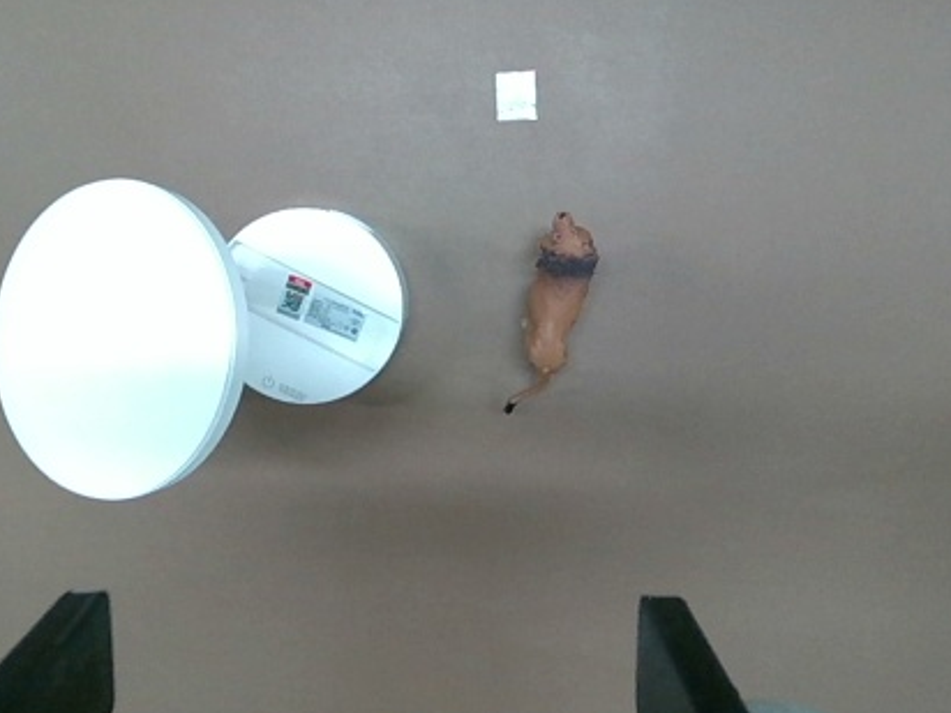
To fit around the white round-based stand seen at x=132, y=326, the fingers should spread 9 cm.
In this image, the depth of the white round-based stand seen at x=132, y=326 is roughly 32 cm.
